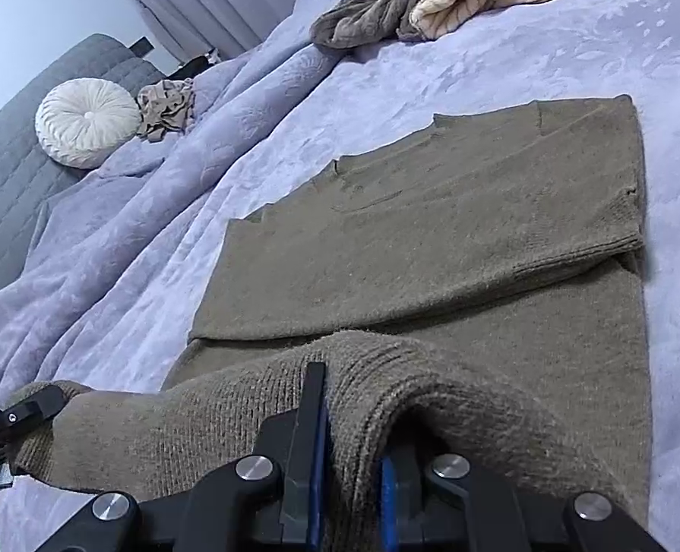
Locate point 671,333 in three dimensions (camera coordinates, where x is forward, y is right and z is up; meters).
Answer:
(0.186, 0.162, -0.030)

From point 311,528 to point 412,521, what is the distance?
0.054ft

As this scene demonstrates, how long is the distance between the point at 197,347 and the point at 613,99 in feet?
1.41

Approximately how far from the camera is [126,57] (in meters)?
1.66

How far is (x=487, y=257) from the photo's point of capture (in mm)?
292

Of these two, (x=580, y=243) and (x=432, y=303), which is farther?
(x=432, y=303)

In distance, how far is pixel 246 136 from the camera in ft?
2.45

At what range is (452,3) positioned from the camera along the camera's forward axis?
54.8cm

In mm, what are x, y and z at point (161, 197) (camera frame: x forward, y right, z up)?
(714, -292, 127)

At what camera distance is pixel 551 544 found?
63 mm

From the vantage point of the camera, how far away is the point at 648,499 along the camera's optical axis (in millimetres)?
145

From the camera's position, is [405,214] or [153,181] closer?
[405,214]

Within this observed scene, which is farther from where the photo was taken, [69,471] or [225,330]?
[225,330]

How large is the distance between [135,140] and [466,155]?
1.20 metres

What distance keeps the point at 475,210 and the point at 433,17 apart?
398 millimetres

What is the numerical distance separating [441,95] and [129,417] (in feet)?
1.41

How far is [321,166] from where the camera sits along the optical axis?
539 mm

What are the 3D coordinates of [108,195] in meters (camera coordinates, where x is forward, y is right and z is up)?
(1.135, -0.626, 0.212)

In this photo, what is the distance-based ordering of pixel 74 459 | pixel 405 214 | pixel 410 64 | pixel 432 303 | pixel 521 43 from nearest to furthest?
pixel 74 459 → pixel 432 303 → pixel 405 214 → pixel 521 43 → pixel 410 64

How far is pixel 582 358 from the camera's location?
212 millimetres

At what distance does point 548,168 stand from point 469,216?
0.07 m

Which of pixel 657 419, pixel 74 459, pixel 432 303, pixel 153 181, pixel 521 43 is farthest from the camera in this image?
pixel 153 181

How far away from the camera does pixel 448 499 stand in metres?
0.07
